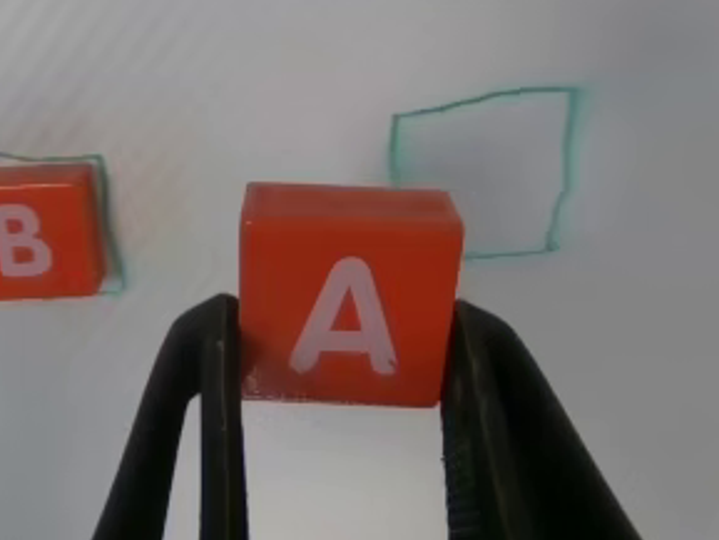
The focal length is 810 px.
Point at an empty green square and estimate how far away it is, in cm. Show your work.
Position in the image: (481, 167)
Edges: (391, 182), (573, 168)
Apparent span = √((573 - 391)² + (182 - 168)²) = 183 px
Actual span ≈ 4.3 cm
Depth = focal length × actual span / apparent span = 810 × 4.3 / 183 = 19.0 cm
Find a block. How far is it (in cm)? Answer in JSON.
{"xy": [347, 292], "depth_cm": 11.2}
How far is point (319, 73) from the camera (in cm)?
18.3
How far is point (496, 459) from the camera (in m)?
0.091
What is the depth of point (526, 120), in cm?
18.7
